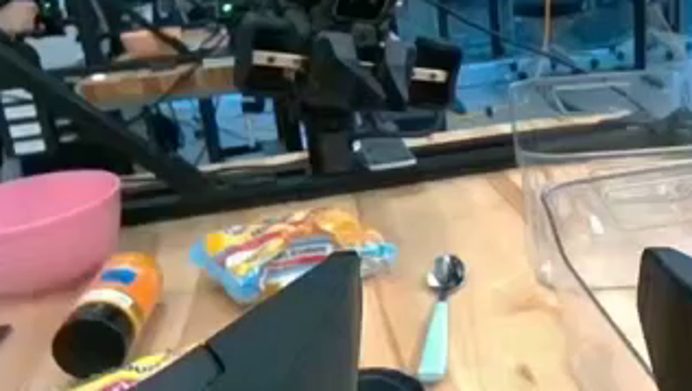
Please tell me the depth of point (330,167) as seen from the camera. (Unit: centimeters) Looks like 75.8 centimeters.
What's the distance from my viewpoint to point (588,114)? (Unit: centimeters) About 83.7 centimeters from the camera.
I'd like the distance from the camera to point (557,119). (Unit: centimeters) The camera is 83.6 centimeters from point (557,119).
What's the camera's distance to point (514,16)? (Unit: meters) 4.653 meters from the camera.
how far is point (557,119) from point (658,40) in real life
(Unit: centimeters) Just about 434.1 centimeters.
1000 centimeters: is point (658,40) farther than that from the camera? no
